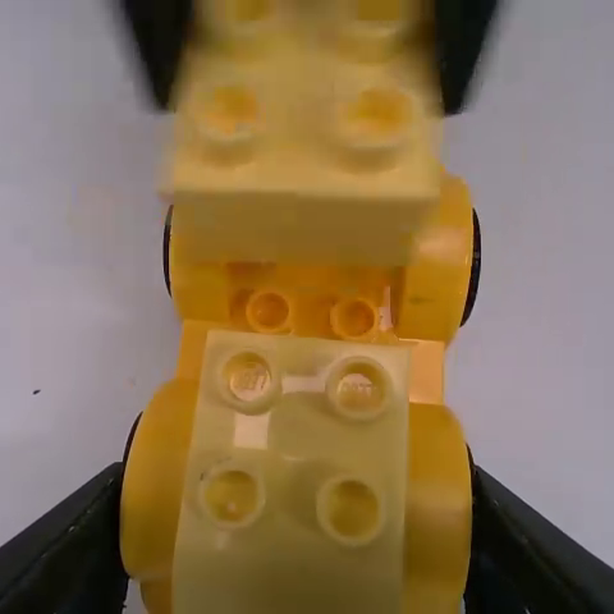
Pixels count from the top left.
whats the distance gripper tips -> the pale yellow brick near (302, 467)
Approximately 1.1 in.
